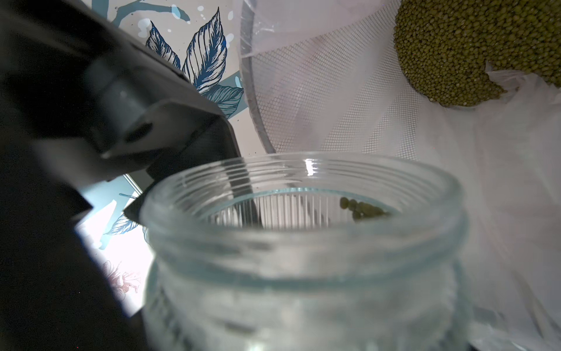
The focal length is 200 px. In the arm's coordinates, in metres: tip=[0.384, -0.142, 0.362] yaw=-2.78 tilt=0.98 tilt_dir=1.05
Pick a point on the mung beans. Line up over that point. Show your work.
Mung beans: pixel (474, 46)
Where the gripper would land: (505, 44)
Gap right in the picture ≈ -0.022 m
Gap up in the picture ≈ -0.010 m
Picture right, in the arm's axes = (cos(yaw), sin(yaw)) = (cos(-2.78), sin(-2.78)) = (-0.935, -0.354)
Picture up, in the arm's axes = (-sin(yaw), cos(yaw)) = (0.354, -0.935)
Move = gap right × picture right + gap up × picture up = -0.022 × (-0.935, -0.354) + (-0.010) × (0.354, -0.935) = (0.017, 0.017) m
Target = tip + move = (0.384, -0.142) + (0.017, 0.017) = (0.401, -0.125) m
Length of the move = √(0.017² + 0.017²) = 0.024 m
Lined up before the move (within 0.02 m)? 0.024 ≥ 0.02, so no
